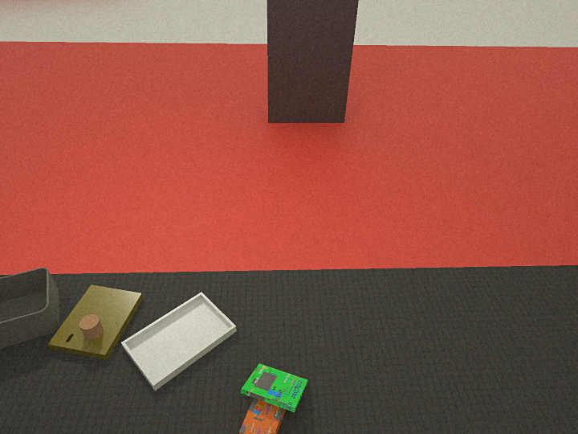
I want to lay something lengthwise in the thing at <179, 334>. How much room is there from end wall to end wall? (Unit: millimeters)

Roughly 168 mm

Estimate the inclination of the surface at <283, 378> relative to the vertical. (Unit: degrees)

Roughly 63°

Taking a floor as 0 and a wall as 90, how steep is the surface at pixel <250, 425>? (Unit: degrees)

Roughly 0°

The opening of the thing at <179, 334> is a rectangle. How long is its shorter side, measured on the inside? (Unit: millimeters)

Roughly 105 mm

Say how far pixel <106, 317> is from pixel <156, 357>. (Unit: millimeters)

Roughly 138 mm

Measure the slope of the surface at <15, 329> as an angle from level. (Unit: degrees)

Roughly 90°

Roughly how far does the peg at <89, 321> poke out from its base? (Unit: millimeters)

Roughly 32 mm

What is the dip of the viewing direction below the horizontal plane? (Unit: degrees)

Roughly 39°

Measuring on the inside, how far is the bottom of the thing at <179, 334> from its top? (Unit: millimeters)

Roughly 12 mm

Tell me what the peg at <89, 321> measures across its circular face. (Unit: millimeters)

Roughly 34 mm

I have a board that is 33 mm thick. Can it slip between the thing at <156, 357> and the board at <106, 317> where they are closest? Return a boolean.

False

